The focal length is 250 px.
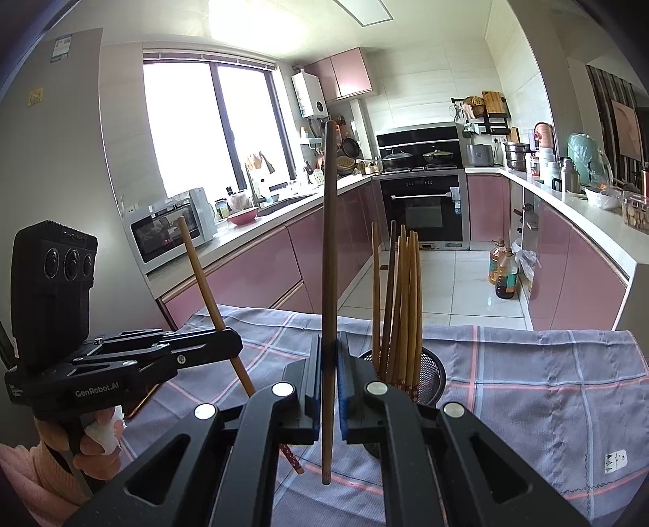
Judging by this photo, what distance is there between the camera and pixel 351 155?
262.5 cm

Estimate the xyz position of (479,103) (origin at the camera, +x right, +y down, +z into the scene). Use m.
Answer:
(1.579, -1.822, 1.692)

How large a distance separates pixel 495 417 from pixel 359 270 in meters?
1.909

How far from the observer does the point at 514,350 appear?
0.261m

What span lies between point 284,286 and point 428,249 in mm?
1709

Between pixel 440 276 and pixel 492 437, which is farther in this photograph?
pixel 440 276

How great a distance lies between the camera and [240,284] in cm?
97.6

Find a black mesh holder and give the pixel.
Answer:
[430,371]

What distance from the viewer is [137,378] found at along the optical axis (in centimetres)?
8.7

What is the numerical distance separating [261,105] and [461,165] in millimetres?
1983

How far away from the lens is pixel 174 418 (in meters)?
0.294

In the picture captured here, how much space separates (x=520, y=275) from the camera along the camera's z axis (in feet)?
4.222

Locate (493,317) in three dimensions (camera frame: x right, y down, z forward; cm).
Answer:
(106.1, 23.2, 130.2)

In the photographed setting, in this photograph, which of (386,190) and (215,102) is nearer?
(215,102)

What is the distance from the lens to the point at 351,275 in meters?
1.965

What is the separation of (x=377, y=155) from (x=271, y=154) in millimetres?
1238

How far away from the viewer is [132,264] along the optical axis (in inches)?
20.36

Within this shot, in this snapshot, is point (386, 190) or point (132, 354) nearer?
point (132, 354)
